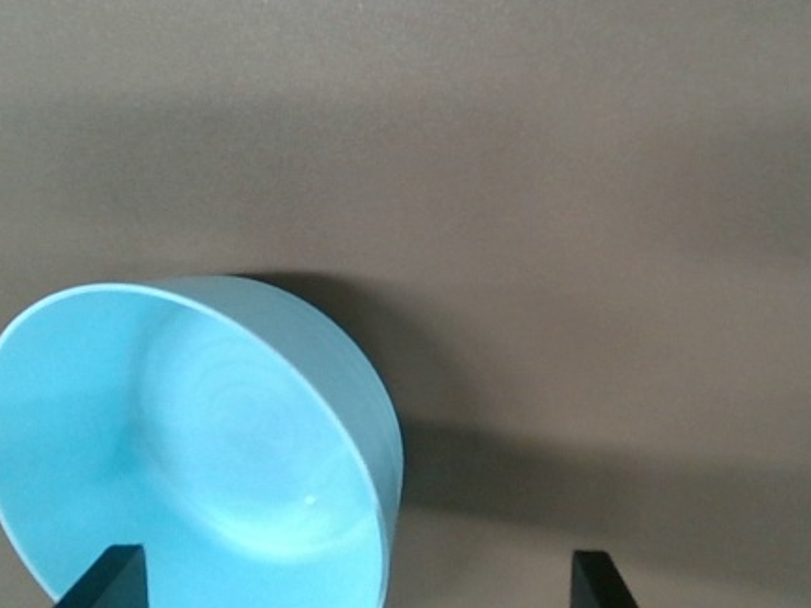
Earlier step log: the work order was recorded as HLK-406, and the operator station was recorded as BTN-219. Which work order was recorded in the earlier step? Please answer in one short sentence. The recorded work order was HLK-406.
distance left right from fingers to the blue bowl at [192, 480]? 0.060 m to the left
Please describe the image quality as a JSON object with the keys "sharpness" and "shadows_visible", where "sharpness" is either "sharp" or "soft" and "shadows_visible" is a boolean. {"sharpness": "soft", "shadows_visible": true}
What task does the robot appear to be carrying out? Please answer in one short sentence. The gripper appears to be positioned near a light blue container, possibly in order to grasp it or place something in it.
Estimate how much forward motion is left before the fingertips come level with the blue bowl at [192, 480]. around 0.070 m
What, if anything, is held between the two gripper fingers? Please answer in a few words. Nothing is visibly held.
